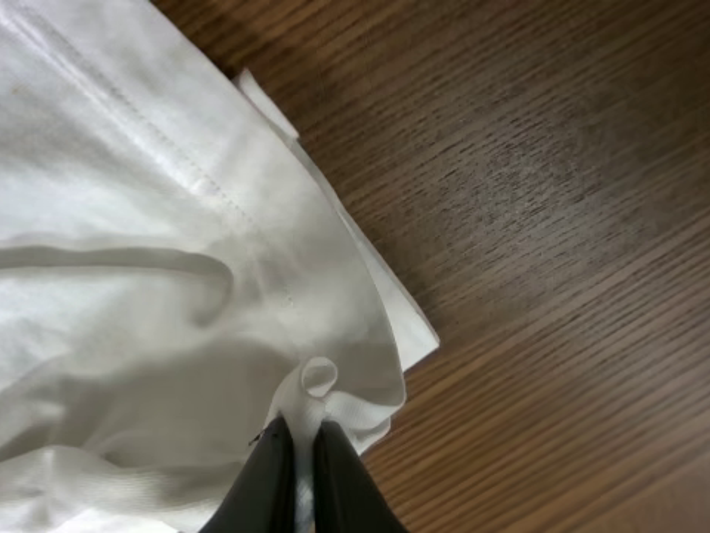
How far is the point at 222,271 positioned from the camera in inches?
5.66

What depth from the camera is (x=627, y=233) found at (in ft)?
0.606

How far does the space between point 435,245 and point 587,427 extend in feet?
0.419

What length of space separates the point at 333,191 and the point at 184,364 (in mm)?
74

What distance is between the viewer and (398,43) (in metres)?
0.134

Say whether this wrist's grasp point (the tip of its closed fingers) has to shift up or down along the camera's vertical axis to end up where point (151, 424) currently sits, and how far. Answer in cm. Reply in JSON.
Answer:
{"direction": "down", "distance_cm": 1.9}

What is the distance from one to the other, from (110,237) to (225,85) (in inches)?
2.12

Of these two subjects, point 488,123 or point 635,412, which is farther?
point 635,412

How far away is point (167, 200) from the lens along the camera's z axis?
131mm

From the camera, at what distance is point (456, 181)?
0.514ft

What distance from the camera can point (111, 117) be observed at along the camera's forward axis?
11.8 centimetres

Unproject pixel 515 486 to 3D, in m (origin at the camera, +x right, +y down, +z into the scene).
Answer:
(0.074, 0.103, 0.230)

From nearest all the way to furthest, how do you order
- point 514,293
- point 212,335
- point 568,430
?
point 212,335 → point 514,293 → point 568,430

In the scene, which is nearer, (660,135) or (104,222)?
(104,222)

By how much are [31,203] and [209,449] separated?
0.099 m

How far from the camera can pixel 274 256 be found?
14.6 cm

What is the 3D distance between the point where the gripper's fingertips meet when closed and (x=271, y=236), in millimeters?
67

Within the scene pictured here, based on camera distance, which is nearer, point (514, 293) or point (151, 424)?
point (151, 424)

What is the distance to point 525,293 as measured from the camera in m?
0.183

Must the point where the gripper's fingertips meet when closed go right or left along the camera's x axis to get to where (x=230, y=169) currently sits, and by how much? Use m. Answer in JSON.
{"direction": "left", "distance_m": 0.026}

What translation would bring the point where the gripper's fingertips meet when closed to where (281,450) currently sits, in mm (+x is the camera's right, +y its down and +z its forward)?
(-3, -5, -19)

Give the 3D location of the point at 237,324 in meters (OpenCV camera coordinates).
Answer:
(-0.038, 0.019, 0.151)

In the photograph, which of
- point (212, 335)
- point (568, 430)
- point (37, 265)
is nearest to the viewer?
point (37, 265)

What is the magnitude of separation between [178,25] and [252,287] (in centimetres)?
7.5

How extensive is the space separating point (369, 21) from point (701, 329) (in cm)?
19.3

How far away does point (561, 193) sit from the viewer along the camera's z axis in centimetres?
16.9

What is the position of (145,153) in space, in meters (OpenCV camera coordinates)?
(-0.056, -0.030, 0.124)
